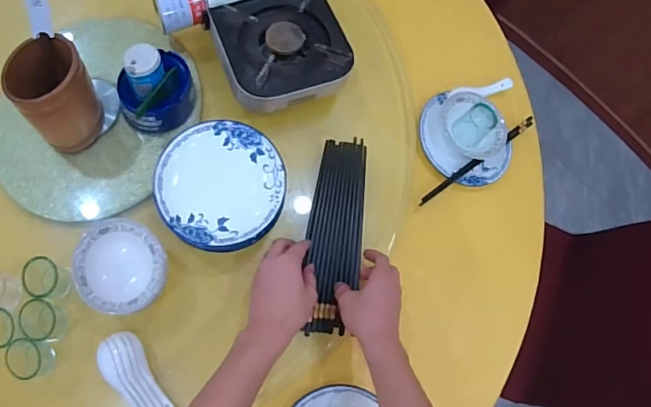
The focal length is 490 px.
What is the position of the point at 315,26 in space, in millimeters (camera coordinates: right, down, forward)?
(-13, -252, 662)

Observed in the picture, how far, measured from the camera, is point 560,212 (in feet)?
5.145

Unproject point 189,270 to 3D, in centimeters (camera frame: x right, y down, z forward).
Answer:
(-18.0, 8.6, 62.7)

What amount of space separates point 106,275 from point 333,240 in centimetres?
29.5

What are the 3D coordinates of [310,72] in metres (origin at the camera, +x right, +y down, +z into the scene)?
(-0.020, -0.173, 0.628)

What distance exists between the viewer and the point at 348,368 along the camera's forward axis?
62.8 cm

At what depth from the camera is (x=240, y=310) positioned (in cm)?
63.8

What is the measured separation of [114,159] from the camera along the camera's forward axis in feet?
2.103

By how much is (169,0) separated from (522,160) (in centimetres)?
59.2

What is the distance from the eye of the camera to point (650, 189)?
1.746 meters

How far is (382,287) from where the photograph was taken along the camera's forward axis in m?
0.560

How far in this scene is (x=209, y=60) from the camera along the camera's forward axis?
2.303 ft

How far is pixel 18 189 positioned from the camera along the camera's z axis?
23.33 inches

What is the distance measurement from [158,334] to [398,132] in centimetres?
44.6

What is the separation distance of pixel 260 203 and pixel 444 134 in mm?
313

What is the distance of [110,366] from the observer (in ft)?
1.744
